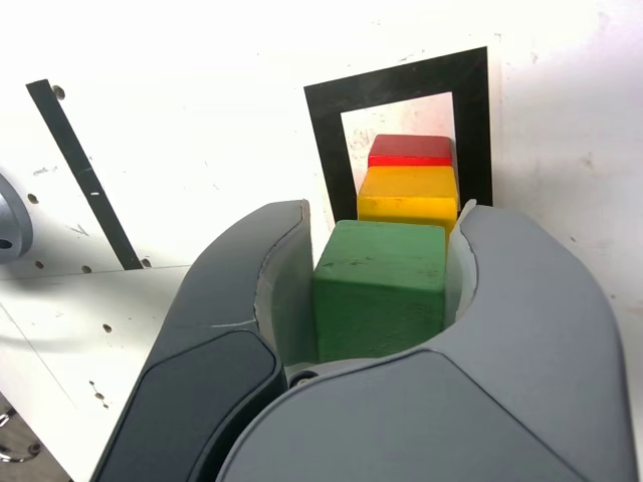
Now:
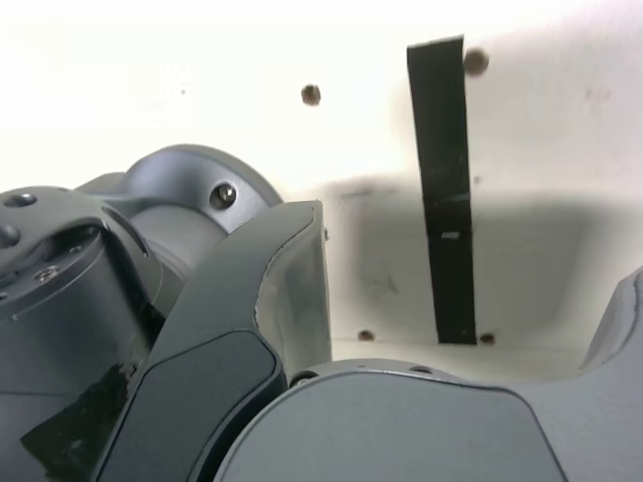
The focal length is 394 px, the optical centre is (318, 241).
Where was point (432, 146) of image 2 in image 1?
[61, 139]
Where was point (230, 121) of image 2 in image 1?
out of view
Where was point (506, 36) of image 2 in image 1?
[65, 78]
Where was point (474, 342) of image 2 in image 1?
[141, 267]
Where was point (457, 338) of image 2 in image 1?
[131, 265]
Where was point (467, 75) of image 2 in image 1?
[58, 98]
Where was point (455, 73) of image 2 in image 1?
[53, 98]
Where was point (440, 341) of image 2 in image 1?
[125, 268]
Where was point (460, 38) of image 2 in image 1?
[46, 80]
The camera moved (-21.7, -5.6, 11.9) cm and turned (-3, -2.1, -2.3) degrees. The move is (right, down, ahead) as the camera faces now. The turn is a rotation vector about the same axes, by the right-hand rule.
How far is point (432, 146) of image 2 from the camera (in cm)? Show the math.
Match in image 1: (61, 139)
Lens distortion: small
Without the rotation = (61, 139) rotated by (3, 2.1, 2.3) degrees = (82, 109)
Shift in x = 82 - 432 = -350 px
Pixels from centre = 82 - 318 = -236 px
Depth = (focal length * move right - pixels from centre * move ahead) / shift = (394 * (-21.7) - (-236) * 11.9) / (-350) = (-8549.8 - (-2808.4)) / (-350) = -5741.4 / (-350) = 16.4 cm
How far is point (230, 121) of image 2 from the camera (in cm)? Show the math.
Match in image 1: out of view, so can't triangulate
Estimated depth ~ 18.0 cm
